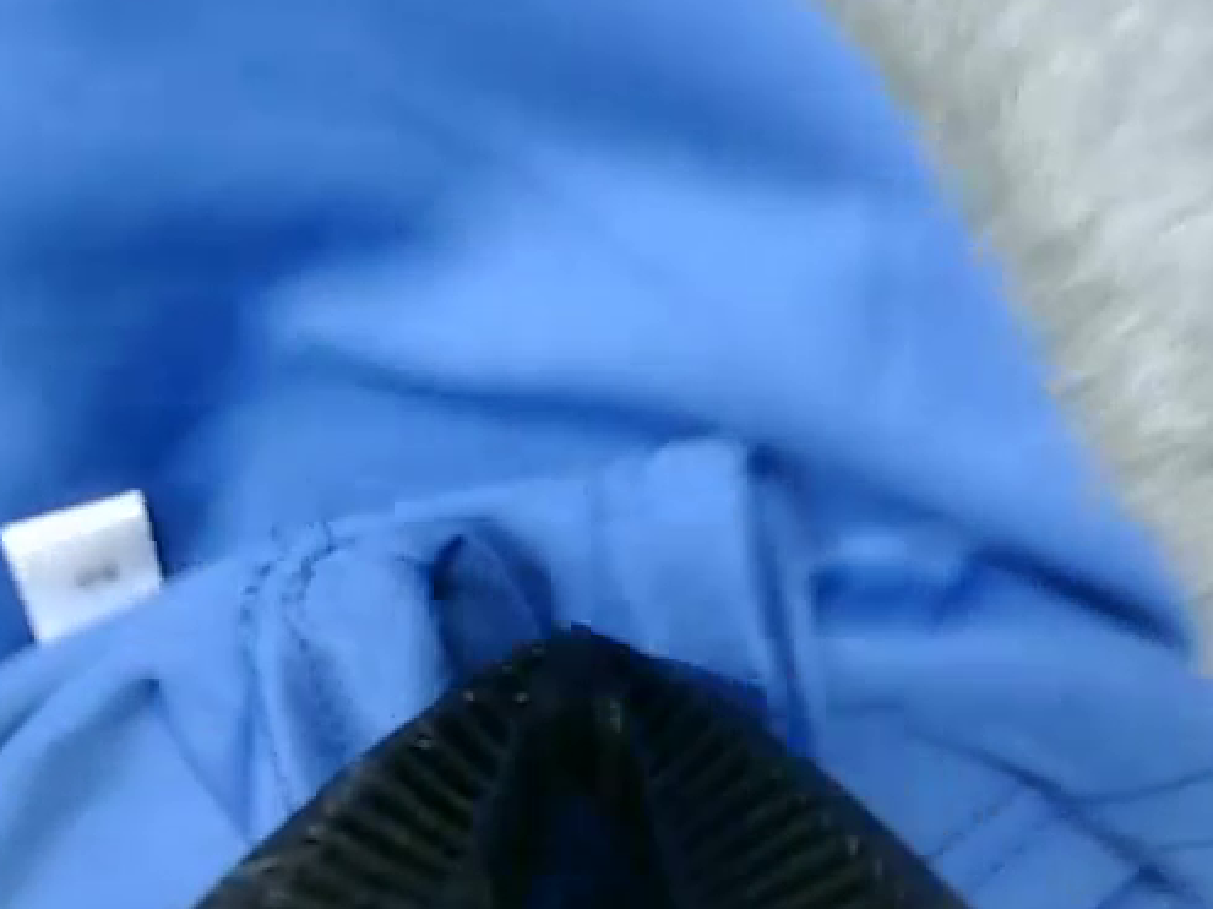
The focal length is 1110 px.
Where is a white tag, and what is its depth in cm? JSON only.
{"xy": [89, 562], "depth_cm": 13.5}
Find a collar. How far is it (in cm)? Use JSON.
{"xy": [694, 525], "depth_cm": 12.8}
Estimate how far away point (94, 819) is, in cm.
14.3
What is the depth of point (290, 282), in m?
0.12
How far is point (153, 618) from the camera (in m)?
0.14
